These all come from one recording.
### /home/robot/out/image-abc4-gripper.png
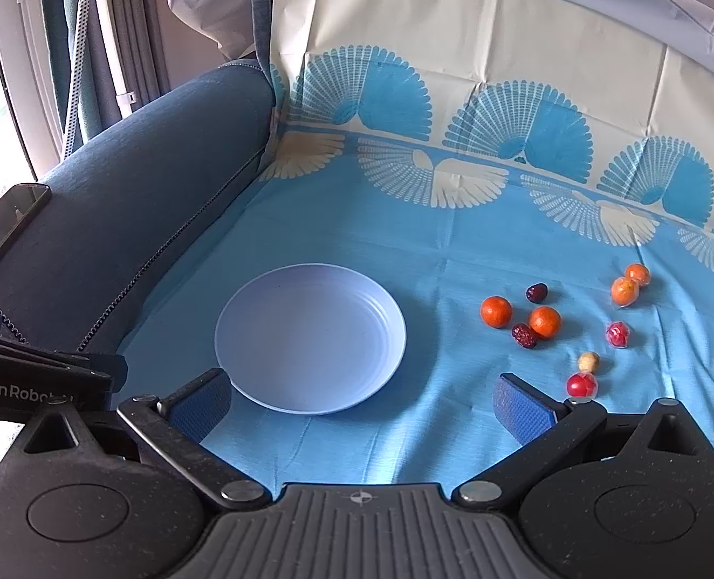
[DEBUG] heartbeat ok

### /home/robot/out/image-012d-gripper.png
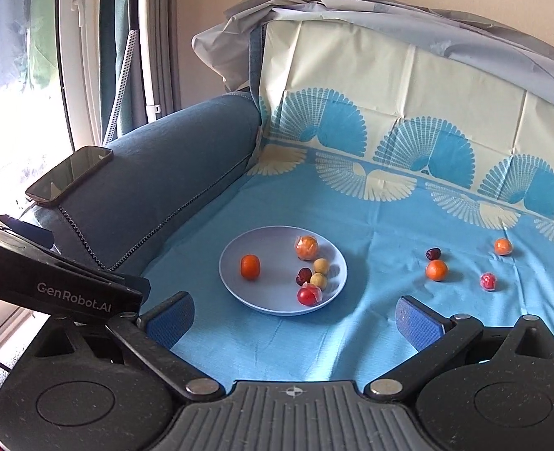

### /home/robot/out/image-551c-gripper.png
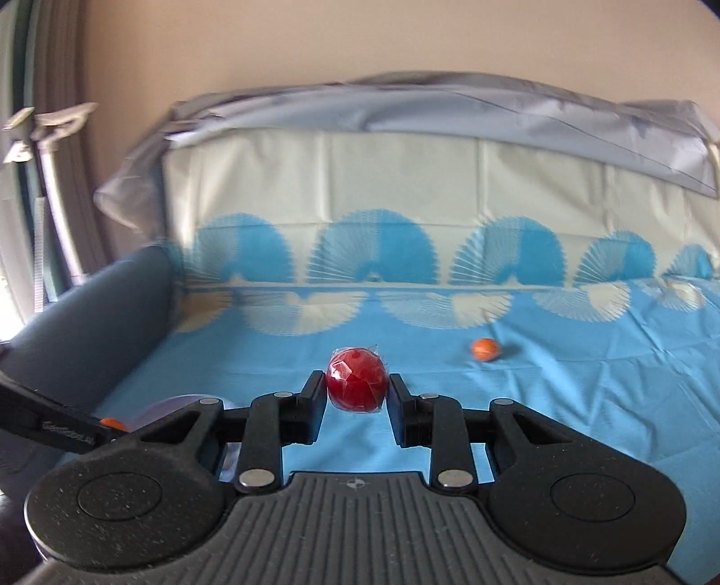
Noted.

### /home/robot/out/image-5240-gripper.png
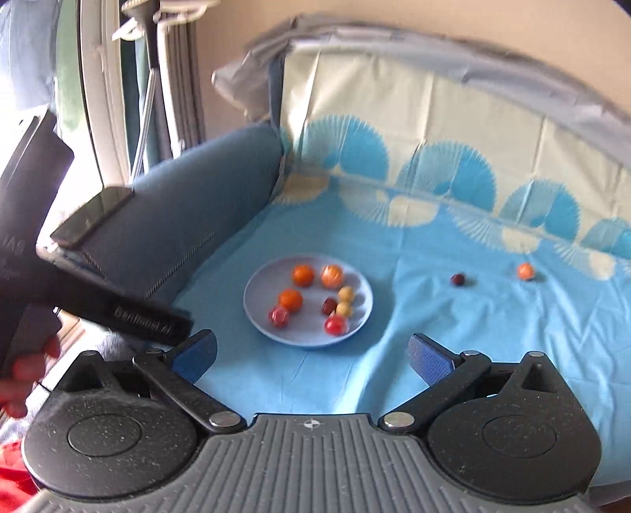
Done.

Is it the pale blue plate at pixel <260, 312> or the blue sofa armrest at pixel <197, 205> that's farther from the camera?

the blue sofa armrest

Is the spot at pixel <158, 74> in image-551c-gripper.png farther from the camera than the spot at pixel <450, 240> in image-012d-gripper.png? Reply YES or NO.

YES

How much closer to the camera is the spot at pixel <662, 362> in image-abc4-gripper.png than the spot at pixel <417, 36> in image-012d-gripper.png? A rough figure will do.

196 millimeters

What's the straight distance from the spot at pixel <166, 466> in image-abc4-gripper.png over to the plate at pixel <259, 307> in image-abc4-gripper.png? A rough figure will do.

367 millimeters

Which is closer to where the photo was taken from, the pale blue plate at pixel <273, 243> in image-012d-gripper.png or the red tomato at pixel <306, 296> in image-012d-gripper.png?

the red tomato

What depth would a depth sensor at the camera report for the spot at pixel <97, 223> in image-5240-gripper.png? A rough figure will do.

334 millimeters

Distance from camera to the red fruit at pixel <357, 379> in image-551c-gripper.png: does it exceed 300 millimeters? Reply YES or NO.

NO

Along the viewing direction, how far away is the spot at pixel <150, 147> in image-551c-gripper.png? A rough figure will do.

618 millimeters

